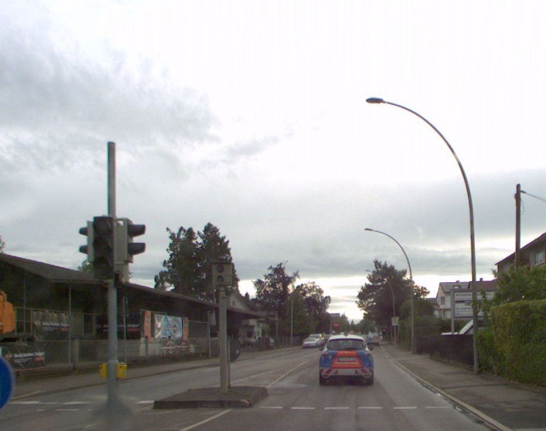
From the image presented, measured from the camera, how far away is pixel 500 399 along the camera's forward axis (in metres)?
9.96

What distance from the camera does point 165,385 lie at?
53.8ft

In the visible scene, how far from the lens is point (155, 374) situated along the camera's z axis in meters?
21.1

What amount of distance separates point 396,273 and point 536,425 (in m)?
71.5

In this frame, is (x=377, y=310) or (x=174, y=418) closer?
(x=174, y=418)

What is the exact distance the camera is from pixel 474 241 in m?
17.2

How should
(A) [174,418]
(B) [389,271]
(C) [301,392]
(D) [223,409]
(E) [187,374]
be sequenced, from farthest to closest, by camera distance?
(B) [389,271] → (E) [187,374] → (C) [301,392] → (D) [223,409] → (A) [174,418]

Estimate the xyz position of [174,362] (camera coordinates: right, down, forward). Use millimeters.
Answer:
(-5610, 8283, 28529)

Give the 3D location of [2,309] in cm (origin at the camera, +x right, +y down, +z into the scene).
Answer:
(-887, 317, 1753)

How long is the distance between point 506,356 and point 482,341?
2443 millimetres

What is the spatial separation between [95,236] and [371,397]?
7495mm

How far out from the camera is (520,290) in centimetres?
1595

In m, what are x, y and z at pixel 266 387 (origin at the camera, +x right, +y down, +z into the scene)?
(-0.21, 5.07, 14.57)

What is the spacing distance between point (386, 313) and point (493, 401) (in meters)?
65.0

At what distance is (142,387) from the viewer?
16388 mm

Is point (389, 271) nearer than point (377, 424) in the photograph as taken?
No

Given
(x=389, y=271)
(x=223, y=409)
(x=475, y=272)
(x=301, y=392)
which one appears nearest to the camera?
(x=223, y=409)

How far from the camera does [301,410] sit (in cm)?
973

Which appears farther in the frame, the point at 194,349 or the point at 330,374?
the point at 194,349

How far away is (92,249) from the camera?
756cm

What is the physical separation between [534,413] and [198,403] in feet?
21.9

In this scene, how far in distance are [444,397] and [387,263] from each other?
65350 millimetres

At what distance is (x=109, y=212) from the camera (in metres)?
7.65
